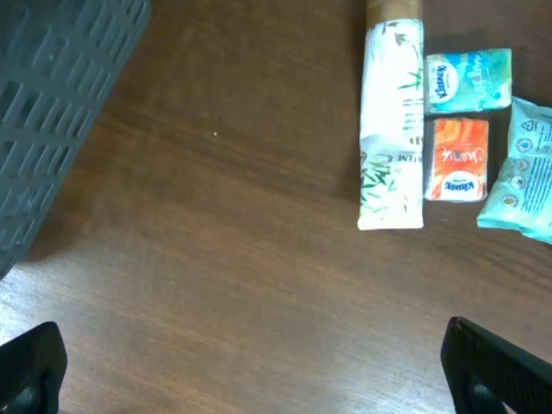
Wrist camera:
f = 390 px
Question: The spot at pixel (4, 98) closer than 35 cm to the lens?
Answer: yes

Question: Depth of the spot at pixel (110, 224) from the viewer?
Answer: 37.7 cm

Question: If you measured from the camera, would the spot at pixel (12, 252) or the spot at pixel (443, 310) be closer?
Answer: the spot at pixel (12, 252)

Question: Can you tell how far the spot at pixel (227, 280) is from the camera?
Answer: 38.5 cm

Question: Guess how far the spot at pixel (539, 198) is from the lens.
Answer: 34.8 cm

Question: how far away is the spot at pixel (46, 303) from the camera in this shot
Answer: 37.9 cm

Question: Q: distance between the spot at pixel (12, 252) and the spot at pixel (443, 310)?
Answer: 41.7 cm

